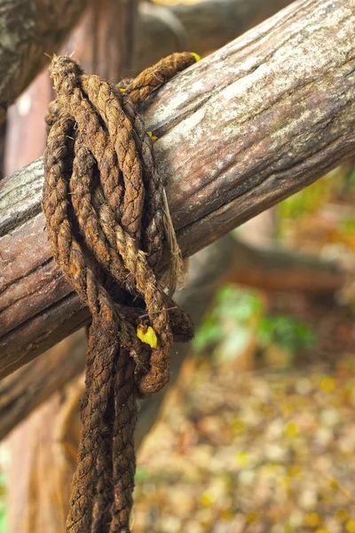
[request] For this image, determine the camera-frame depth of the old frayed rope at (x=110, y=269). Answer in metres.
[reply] 0.572
